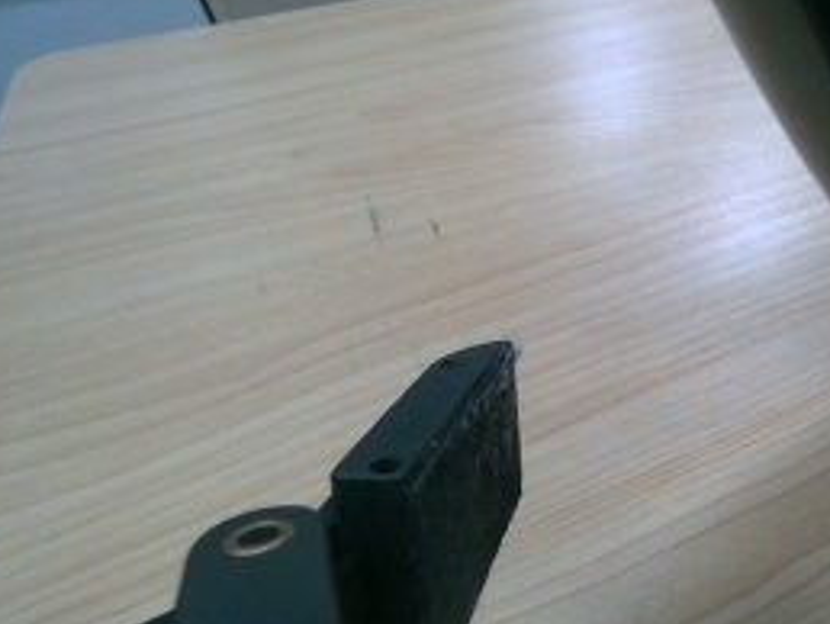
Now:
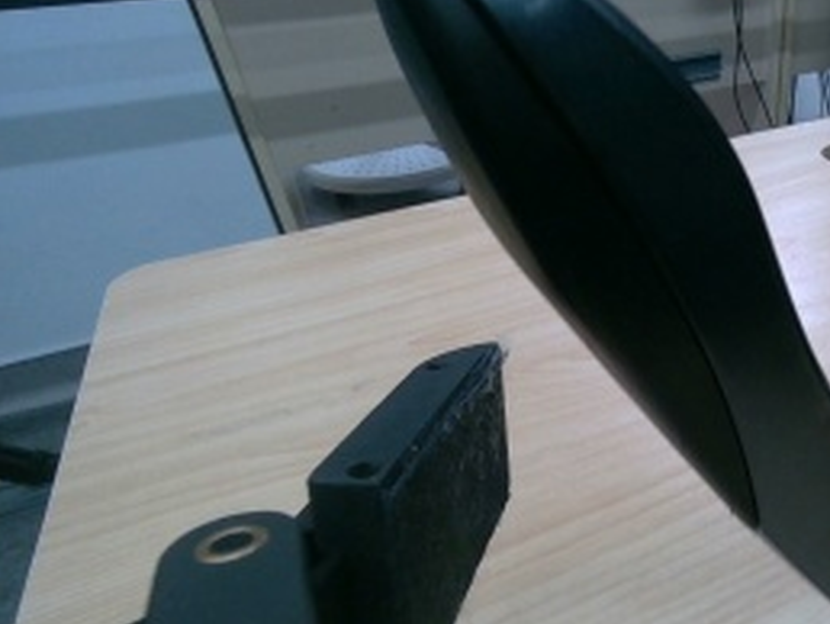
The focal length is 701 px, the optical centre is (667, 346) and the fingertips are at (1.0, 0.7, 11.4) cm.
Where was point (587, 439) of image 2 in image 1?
[558, 192]
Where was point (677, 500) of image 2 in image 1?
[663, 241]
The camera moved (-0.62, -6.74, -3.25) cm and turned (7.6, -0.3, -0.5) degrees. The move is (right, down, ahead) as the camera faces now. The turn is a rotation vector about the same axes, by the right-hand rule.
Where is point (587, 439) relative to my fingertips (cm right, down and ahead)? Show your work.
In image 1: (558, 192)
Lens distortion: small
Corrected for the turn = (558, 192) rotated by (-7.6, 0.3, 0.5) degrees = (565, 286)
Disparity in y = 286 - 439 = -153 px
Pixels from centre = 286 - 346 = -60 px
Depth = (focal length × move down - pixels from centre × move ahead) / disparity = (701 × (-6.74) - (-60) × (-3.25)) / (-153) = (-4724.74 - 195) / (-153) = -4919.74 / (-153) = 32.2 cm
Right of the camera = (x - centre x) × depth / focal length = (587 - 667) × 32.2 / 701 = -3.7 cm
Down from the camera = (y - centre y) × depth / focal length = (439 - 346) × 32.2 / 701 = 4.3 cm
From the fingertips = (right, down, depth) - fingertips = (-3.7, 4.3, 32.2) - (1.0, 0.7, 11.4) = (-4.7, 3.6, 20.8) cm
Between the fingers? no
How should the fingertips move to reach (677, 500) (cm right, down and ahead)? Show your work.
In image 1: (663, 241)
Lens distortion: small
Corrected for the turn = (663, 241) rotated by (-7.6, 0.3, 0.5) degrees = (667, 335)
Disparity in y = 335 - 500 = -165 px
Pixels from centre = 335 - 346 = -11 px
Depth = (focal length × move down - pixels from centre × move ahead) / disparity = (701 × (-6.74) - (-11) × (-3.25)) / (-165) = (-4724.74 - 35.75) / (-165) = -4760.49 / (-165) = 28.9 cm
Right of the camera = (x - centre x) × depth / focal length = (677 - 667) × 28.9 / 701 = 0.4 cm
Down from the camera = (y - centre y) × depth / focal length = (500 - 346) × 28.9 / 701 = 6.3 cm
From the fingertips = (right, down, depth) - fingertips = (0.4, 6.3, 28.9) - (1.0, 0.7, 11.4) = (-0.6, 5.6, 17.5) cm
Between the fingers? no
